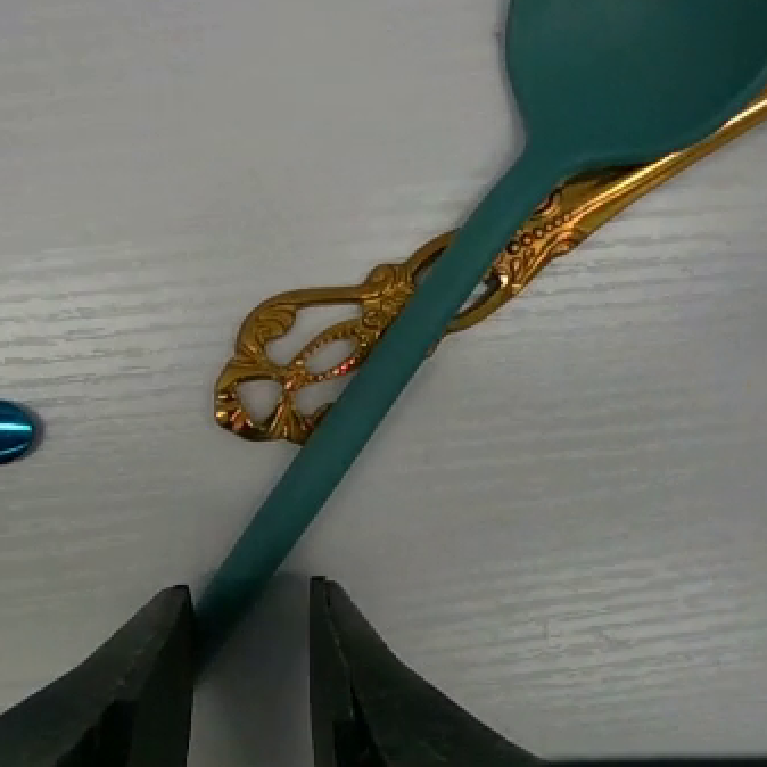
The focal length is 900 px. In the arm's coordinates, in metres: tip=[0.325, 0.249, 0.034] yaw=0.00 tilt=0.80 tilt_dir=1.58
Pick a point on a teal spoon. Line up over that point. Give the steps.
Teal spoon: pixel (658, 30)
Going straight down, the gripper lands at: (252, 599)
Error right in the picture ≈ 0.068 m
Error up in the picture ≈ 0.093 m
Picture right, in the arm's axes = (cos(yaw), sin(yaw)) = (cos(0.00), sin(0.00)) = (1.000, 0.000)
Picture up, in the arm's axes = (-sin(yaw), cos(yaw)) = (0.000, 1.000)
Move = error right × picture right + error up × picture up = 0.068 × (1.000, 0.000) + 0.093 × (0.000, 1.000) = (0.068, 0.093) m
New position = tip + move = (0.325, 0.249) + (0.068, 0.093) = (0.393, 0.342) m
Distance to move = √(0.068² + 0.093²) = 0.115 m
Already lined up (within 0.02 m)? 0.115 ≥ 0.02, so no
